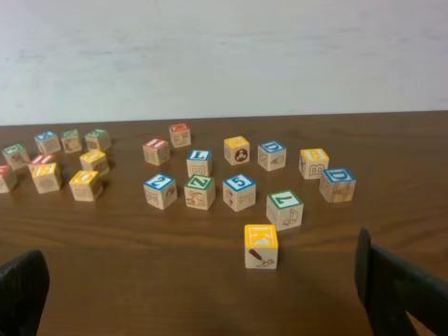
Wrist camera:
Operator: Can you tell me the distance from the gripper's fingers to the lone yellow cube @ x=261, y=244? In inches, please. Say it as you would aloud.
Robot: eight inches
